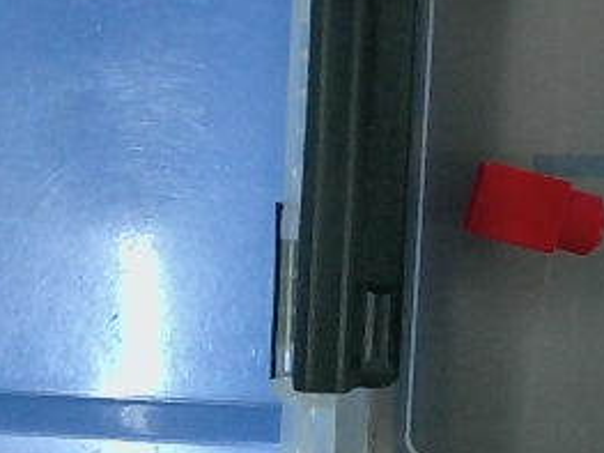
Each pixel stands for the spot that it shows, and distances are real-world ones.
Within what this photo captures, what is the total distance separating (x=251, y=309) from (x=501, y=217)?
0.412 feet

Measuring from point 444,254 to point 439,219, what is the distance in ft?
0.052

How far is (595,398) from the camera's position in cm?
48.2

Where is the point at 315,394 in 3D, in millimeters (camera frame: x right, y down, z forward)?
(4, 50, 318)

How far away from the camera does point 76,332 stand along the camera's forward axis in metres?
0.497

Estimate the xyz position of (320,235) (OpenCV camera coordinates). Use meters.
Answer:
(0.005, 0.003, 0.313)

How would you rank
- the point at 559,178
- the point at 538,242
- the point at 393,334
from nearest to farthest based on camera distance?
the point at 393,334, the point at 538,242, the point at 559,178

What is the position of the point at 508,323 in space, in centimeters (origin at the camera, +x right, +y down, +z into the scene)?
(9.5, 4.4, 48.2)

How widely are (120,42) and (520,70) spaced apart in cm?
18.1

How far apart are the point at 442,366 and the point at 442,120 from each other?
0.369 feet

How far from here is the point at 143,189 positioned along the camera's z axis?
0.491 meters

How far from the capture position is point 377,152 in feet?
1.031

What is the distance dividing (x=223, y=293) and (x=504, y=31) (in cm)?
17.5

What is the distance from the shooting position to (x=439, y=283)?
48.3 centimetres

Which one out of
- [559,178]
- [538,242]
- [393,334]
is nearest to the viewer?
[393,334]

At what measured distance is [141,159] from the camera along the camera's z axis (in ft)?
1.610

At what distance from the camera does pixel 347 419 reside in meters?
0.326

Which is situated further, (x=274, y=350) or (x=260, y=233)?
(x=260, y=233)

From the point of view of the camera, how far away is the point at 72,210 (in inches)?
19.45

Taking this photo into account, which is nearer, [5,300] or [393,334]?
[393,334]

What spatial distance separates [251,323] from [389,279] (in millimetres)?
183

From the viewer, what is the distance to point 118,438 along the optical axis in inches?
18.79

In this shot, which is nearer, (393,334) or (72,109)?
(393,334)
